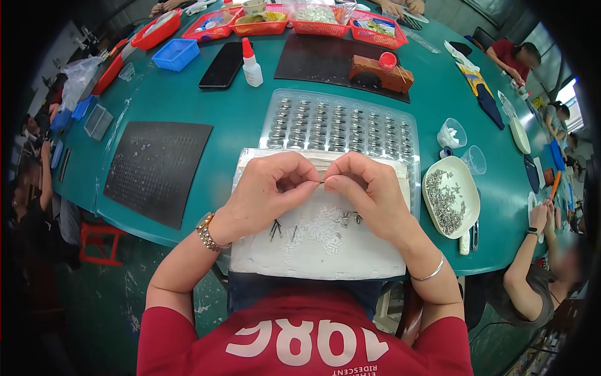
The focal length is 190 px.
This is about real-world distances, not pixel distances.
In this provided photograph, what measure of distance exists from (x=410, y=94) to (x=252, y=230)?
43.7cm

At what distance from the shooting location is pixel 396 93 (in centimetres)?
34.2

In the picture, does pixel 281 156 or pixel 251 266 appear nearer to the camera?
pixel 281 156

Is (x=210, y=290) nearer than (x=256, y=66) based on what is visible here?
No

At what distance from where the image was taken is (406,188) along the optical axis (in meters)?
0.270

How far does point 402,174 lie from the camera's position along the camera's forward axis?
0.893ft

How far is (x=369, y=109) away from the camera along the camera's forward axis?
0.300m

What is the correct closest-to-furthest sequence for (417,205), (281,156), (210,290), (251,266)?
1. (281,156)
2. (251,266)
3. (417,205)
4. (210,290)

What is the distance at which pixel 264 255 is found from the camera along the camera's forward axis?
0.817ft

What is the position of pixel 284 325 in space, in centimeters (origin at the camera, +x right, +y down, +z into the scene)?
(-2.7, 16.9, 22.4)

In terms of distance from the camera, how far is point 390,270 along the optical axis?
0.817 ft

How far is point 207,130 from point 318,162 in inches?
8.67

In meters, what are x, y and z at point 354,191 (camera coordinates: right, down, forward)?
(0.057, -0.013, 0.216)

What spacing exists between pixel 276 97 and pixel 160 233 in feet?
1.059

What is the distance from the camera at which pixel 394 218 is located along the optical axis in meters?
0.199

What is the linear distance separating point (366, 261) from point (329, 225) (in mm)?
74

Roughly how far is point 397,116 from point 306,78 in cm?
19.8

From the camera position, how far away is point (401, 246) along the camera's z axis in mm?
211

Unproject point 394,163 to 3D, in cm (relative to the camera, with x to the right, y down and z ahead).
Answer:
(14.1, -6.1, 27.4)

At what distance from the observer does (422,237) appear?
8.26 inches

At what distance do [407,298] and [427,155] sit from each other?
0.306 meters

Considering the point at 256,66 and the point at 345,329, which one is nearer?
the point at 345,329

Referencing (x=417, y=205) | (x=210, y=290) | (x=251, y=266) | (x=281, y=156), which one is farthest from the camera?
(x=210, y=290)
